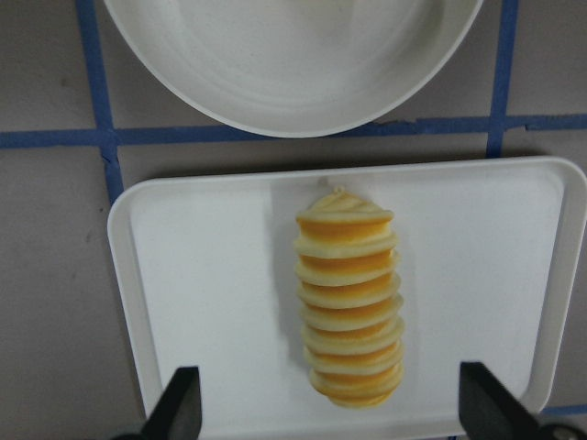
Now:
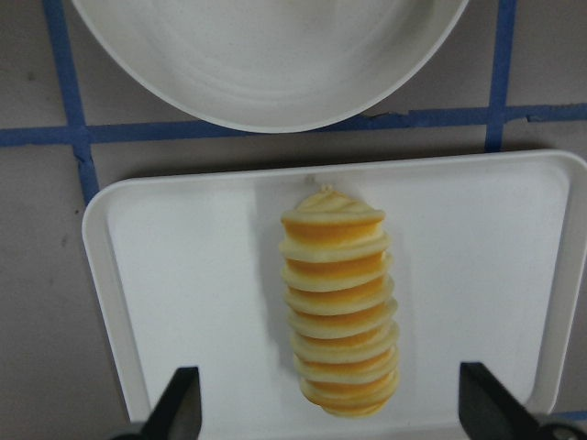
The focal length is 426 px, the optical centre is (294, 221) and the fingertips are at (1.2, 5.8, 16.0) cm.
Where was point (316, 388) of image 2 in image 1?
[325, 379]
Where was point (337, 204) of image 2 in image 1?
[350, 205]
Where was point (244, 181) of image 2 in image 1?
[261, 183]
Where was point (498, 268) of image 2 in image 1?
[497, 267]
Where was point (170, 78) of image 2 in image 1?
[196, 85]
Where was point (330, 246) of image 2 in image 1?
[342, 243]
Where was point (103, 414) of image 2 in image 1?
[117, 407]
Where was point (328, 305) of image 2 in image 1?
[339, 299]
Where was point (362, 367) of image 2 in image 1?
[370, 358]
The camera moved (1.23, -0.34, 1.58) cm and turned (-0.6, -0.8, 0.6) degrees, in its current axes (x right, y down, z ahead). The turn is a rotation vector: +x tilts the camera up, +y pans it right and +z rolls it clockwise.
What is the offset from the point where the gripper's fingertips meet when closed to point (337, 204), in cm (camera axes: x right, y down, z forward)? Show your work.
In image 1: (350, 205)
Lens distortion: small
Corrected for the turn = (350, 205) rotated by (0.6, 0.8, -0.6) degrees = (356, 200)
Disparity in x = 356 - 337 = 19 px
Pixels from centre = 356 - 294 = 62 px
Depth = (focal length * move right - pixels from centre * move ahead) / disparity = (426 * 1.23 - 62 * 1.58) / 19 = (523.98 - 97.96) / 19 = 426.02 / 19 = 22.4 cm
Right of the camera = (x - centre x) * depth / focal length = (337 - 294) * 22.4 / 426 = 2.3 cm
Down from the camera = (y - centre y) * depth / focal length = (204 - 221) * 22.4 / 426 = -0.9 cm
Offset = (right, down, depth) - fingertips = (2.3, -0.9, 22.4) - (1.2, 5.8, 16.0) = (1.1, -6.7, 6.4) cm
Between the fingers? no
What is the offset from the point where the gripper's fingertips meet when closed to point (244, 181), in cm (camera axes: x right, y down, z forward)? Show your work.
In image 1: (261, 183)
Lens distortion: small
Corrected for the turn = (261, 183) rotated by (0.6, 0.8, -0.6) degrees = (267, 179)
Disparity in x = 267 - 244 = 23 px
Pixels from centre = 267 - 294 = -27 px
Depth = (focal length * move right - pixels from centre * move ahead) / disparity = (426 * 1.23 - (-27) * 1.58) / 23 = (523.98 - (-42.66)) / 23 = 566.64 / 23 = 24.6 cm
Right of the camera = (x - centre x) * depth / focal length = (244 - 294) * 24.6 / 426 = -2.9 cm
Down from the camera = (y - centre y) * depth / focal length = (181 - 221) * 24.6 / 426 = -2.3 cm
Offset = (right, down, depth) - fingertips = (-2.9, -2.3, 24.6) - (1.2, 5.8, 16.0) = (-4.1, -8.1, 8.6) cm
Between the fingers? no
